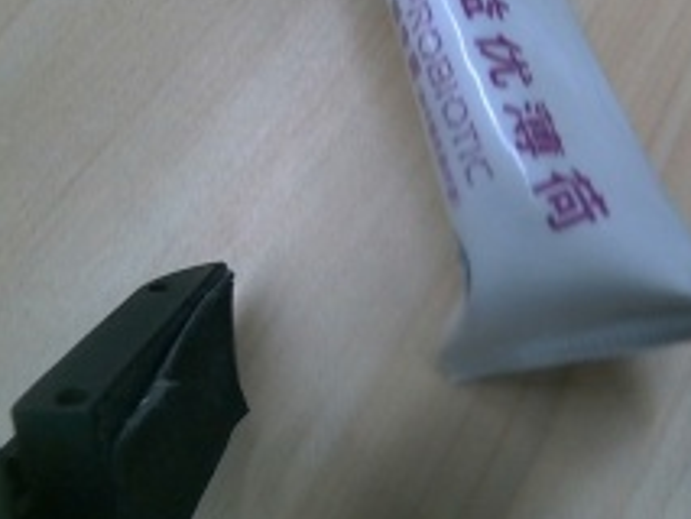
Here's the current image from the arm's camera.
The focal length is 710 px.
Between the point at <669, 56> and the point at <186, 358>, the one that lies farther from the camera is the point at <669, 56>.
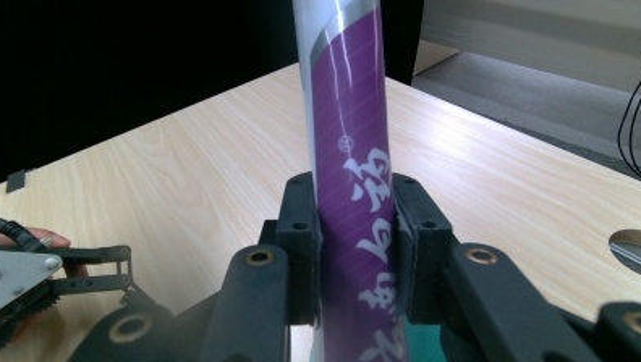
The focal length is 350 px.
Between the point at <339, 102> and the point at <624, 60>, the one that lies farther from the camera is the point at <624, 60>.
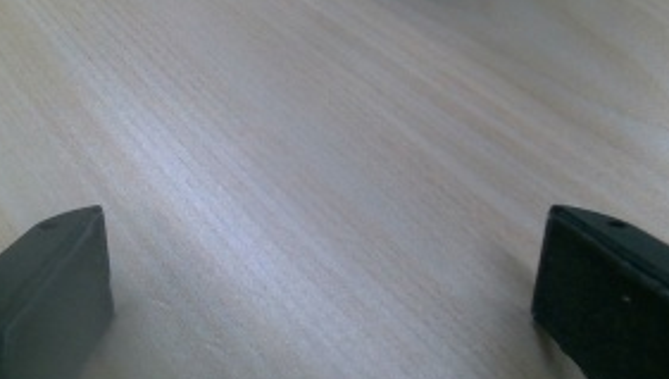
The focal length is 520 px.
Between the point at <544, 342> and the point at <260, 98>, the one that lies farther from the camera is the point at <260, 98>.
